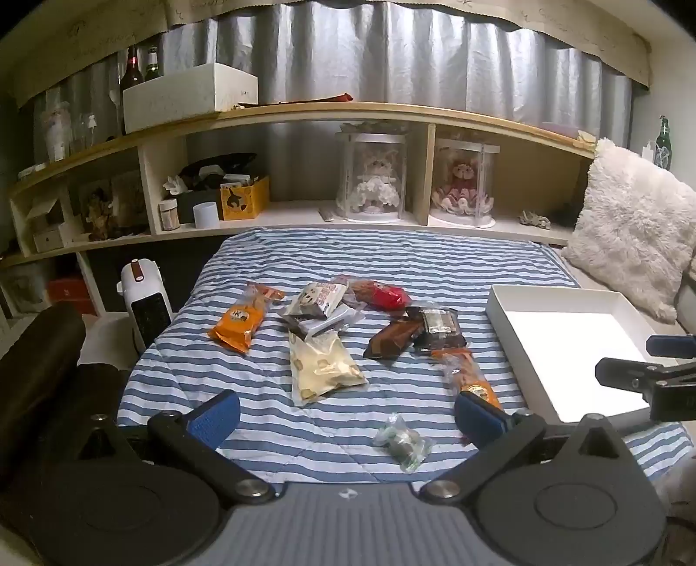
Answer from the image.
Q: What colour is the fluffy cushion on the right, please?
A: Off-white.
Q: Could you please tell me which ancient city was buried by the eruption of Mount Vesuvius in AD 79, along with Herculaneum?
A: Pompeii.
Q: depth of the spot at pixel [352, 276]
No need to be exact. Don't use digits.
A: fifty-six centimetres
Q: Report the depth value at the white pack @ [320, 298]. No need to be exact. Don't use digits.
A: forty-two centimetres
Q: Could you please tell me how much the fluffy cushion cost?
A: Sorry, the photo can't show its price.
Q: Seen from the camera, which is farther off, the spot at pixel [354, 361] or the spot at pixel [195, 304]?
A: the spot at pixel [195, 304]
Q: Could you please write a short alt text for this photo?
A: Robot grippers reach toward snack packets scattered on a striped bedspread, with shelves behind.
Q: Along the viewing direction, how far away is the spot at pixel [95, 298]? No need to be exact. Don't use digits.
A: eighty-six centimetres
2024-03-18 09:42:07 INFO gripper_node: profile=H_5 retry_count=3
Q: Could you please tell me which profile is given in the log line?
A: H_5
